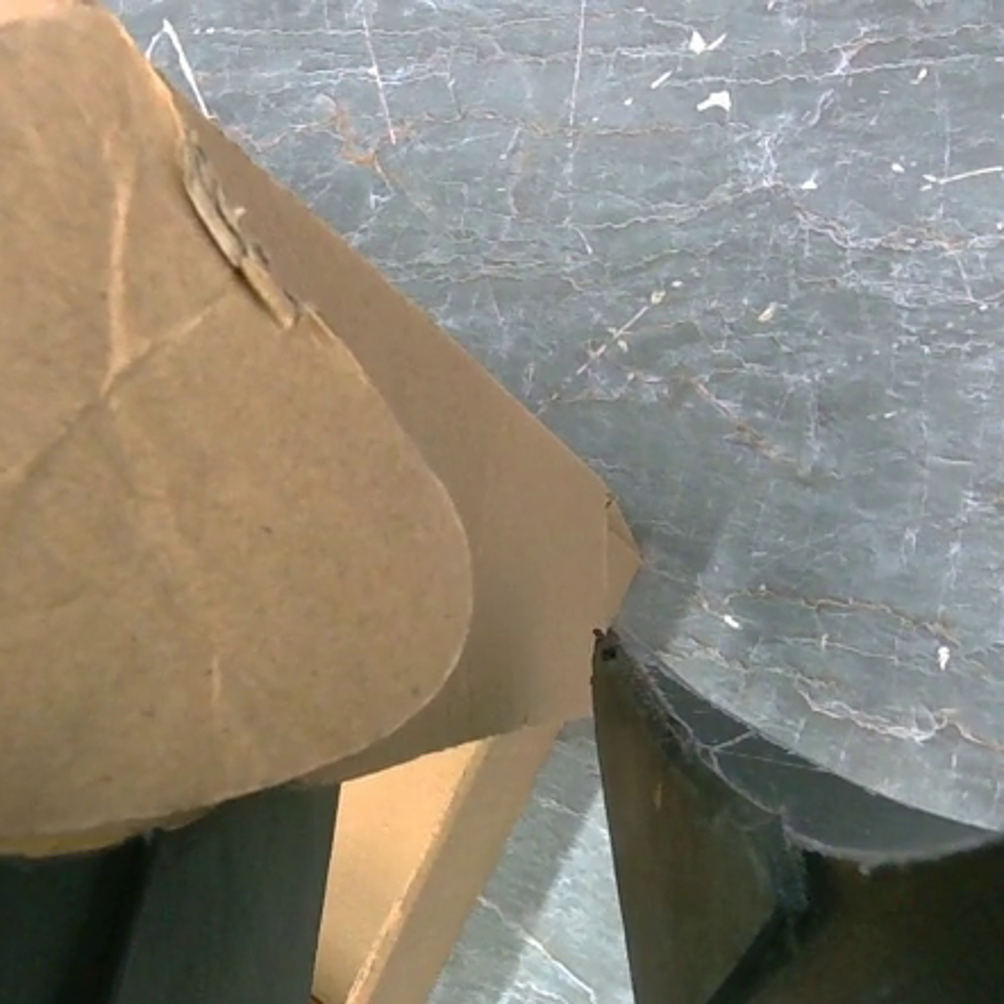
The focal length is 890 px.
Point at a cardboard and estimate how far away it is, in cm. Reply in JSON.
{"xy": [148, 523], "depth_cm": 6.2}
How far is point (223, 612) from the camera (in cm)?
6.8
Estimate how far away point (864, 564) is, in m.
0.263
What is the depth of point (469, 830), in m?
0.242
